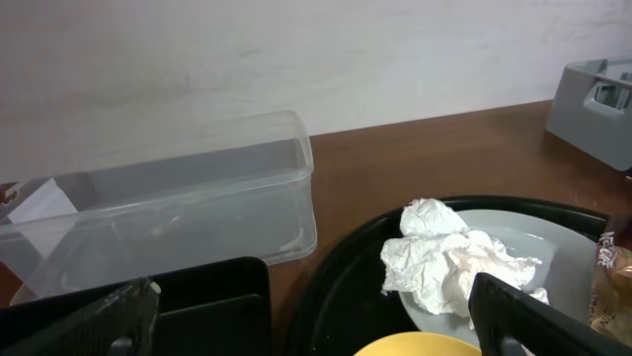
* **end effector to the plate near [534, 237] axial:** 18.5 cm
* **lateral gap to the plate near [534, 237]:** right by 21.4 cm
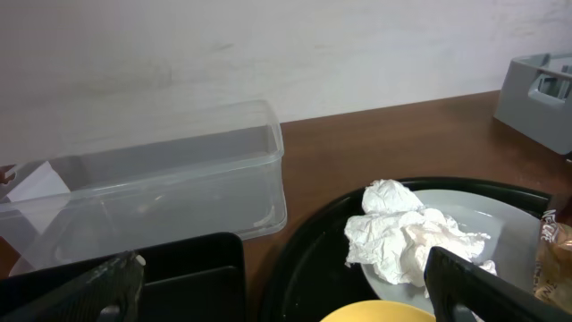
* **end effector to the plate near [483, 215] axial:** 18.5 cm
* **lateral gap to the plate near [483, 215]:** right by 21.4 cm
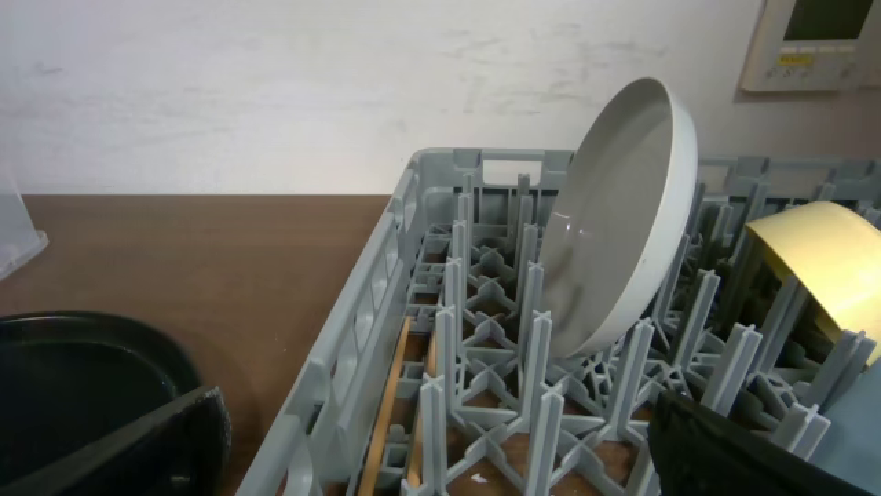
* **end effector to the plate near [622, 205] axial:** 22.1 cm
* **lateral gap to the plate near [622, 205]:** right by 12.7 cm
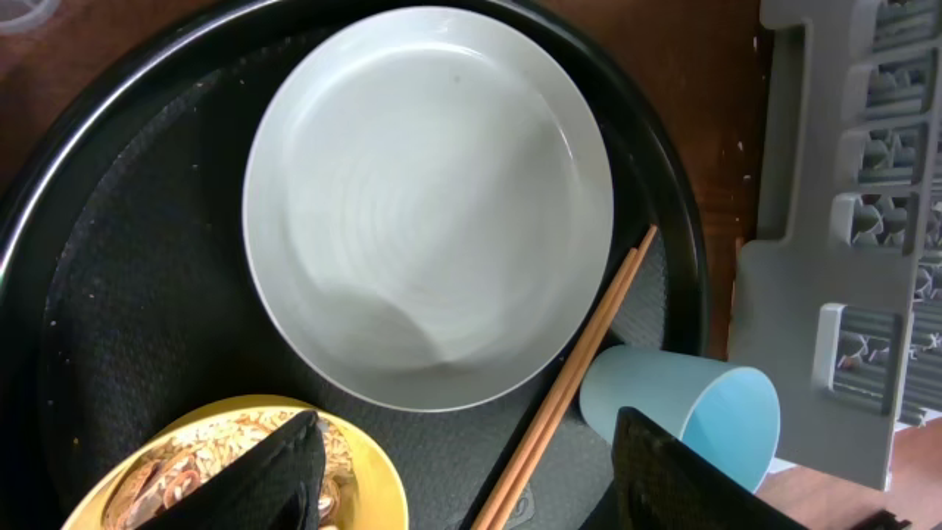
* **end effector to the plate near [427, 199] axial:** 15.4 cm
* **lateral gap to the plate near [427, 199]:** left by 2.1 cm
